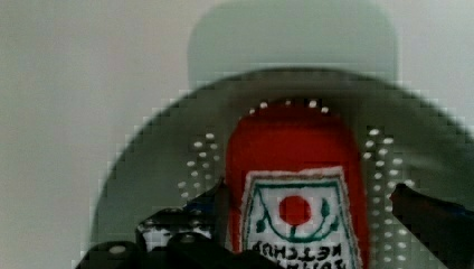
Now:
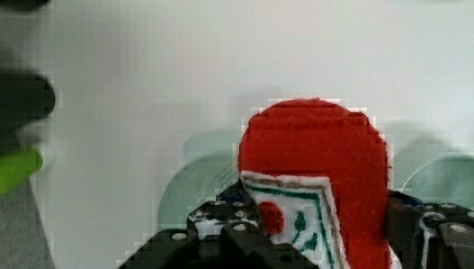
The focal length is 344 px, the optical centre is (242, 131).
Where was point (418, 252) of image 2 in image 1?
on the gripper
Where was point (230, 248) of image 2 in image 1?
on the gripper
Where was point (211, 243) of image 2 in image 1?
on the gripper
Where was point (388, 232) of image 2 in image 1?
on the gripper
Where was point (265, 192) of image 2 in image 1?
moved
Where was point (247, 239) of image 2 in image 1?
on the gripper
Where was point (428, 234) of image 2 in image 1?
on the gripper
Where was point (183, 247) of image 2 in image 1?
on the gripper
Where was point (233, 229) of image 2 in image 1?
on the gripper
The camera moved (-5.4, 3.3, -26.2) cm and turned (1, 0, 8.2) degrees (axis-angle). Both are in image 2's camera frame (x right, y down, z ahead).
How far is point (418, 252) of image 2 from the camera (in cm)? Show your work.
In image 1: it moves with the camera, so can't triangulate
Depth by eye ≈ 12.1 cm
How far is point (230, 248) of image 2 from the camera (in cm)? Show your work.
In image 1: it moves with the camera, so can't triangulate
Depth by eye ≈ 10.2 cm
